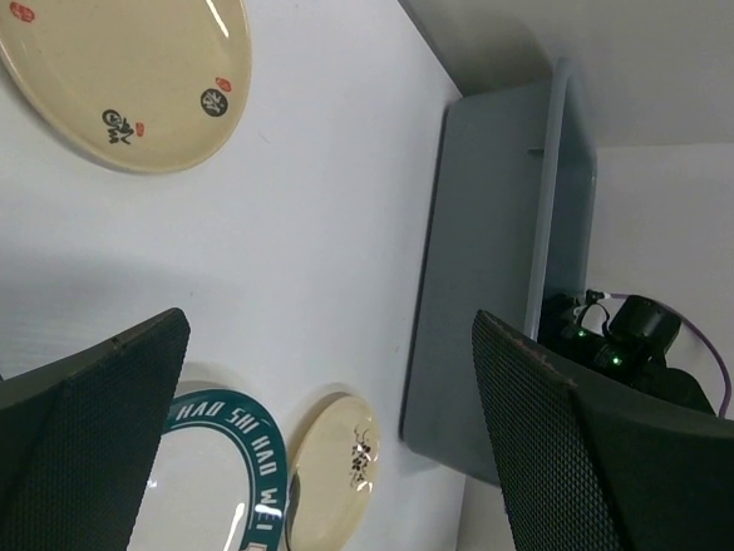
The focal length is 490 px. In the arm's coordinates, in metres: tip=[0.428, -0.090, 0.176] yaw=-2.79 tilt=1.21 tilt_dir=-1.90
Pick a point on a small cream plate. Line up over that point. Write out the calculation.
Small cream plate: at (336, 458)
Where the gripper would land: (47, 284)
Offset right in the image ~ 0.258 m
Offset up in the image ~ -0.191 m
Image right, in the arm's axes = (cos(yaw), sin(yaw)) = (cos(-2.79), sin(-2.79)) = (-0.939, -0.344)
Image up, in the arm's axes = (-sin(yaw), cos(yaw)) = (0.344, -0.939)
Move = offset right * image right + offset up * image up = 0.258 * (-0.939, -0.344) + (-0.191) * (0.344, -0.939) = (-0.308, 0.091) m
Target = tip + move = (0.428, -0.090) + (-0.308, 0.091) = (0.120, 0.001) m
Distance to move = sqrt((-0.308)**2 + 0.091**2) = 0.321 m
Already lined up (within 0.02 m)? 0.321 >= 0.02, so no
